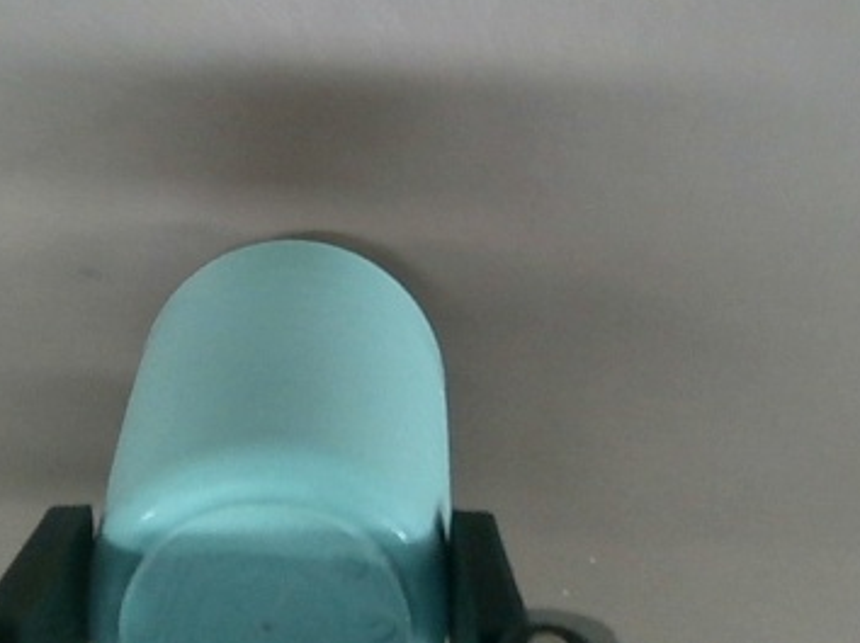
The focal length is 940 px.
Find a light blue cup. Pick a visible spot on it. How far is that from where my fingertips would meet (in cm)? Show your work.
Where the fingertips would meet: pixel (277, 559), depth ≈ 16.4 cm
Light blue cup: pixel (270, 554), depth ≈ 13.5 cm
Ahead = object depth − fingertip depth = 13.5 − 16.4 = -2.9 cm
Right of the fingertips ≈ 0.1 cm
Down from the fingertips ≈ -1.1 cm
Total distance = √(ahead² + right² + down²) = √((-2.9)² + 0.1² + (-1.1)²) = 3.1 cm
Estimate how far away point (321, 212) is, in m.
0.239
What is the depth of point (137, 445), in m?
0.153
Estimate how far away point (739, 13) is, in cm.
22.9
